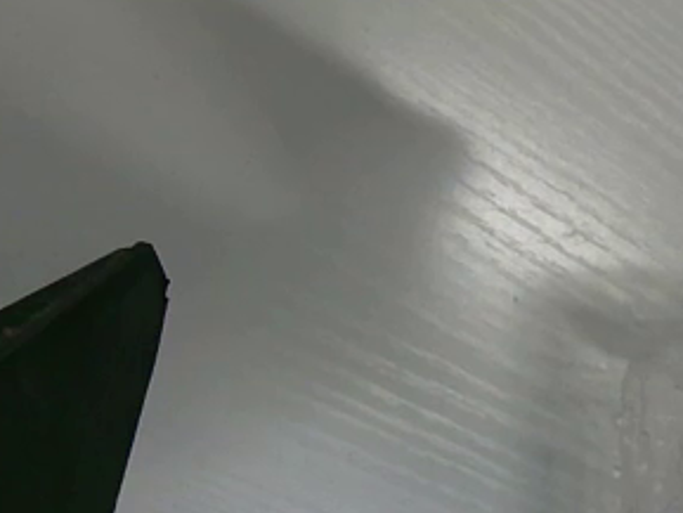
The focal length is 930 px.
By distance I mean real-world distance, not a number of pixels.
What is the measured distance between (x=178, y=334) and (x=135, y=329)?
5.8 cm

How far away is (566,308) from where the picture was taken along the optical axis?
0.219 m

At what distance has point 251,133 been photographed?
19.7 cm

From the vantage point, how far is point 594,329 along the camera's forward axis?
0.726ft

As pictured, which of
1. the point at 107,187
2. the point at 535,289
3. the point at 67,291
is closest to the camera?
the point at 67,291

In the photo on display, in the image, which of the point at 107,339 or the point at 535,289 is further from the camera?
the point at 535,289

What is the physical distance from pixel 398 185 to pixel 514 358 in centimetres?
5.1

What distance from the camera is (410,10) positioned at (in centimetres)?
19.6

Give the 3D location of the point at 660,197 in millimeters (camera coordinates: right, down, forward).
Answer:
(77, -14, 216)

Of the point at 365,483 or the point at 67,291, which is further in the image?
the point at 365,483

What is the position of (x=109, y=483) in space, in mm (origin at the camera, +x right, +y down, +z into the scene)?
(-32, 31, 139)

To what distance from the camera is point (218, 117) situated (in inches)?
7.68

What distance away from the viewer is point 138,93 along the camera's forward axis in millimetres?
191

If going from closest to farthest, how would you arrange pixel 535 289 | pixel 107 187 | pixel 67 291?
1. pixel 67 291
2. pixel 107 187
3. pixel 535 289

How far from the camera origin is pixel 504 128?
0.675 ft

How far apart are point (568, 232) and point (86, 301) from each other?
12.3 centimetres

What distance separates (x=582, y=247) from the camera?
0.216 metres

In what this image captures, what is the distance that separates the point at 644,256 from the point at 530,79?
0.053 meters

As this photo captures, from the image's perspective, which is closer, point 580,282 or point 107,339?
point 107,339

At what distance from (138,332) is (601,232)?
4.56 inches

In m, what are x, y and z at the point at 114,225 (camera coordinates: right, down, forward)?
(-0.046, -0.007, 0.197)

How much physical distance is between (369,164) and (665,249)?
77 millimetres

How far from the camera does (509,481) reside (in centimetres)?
22.7
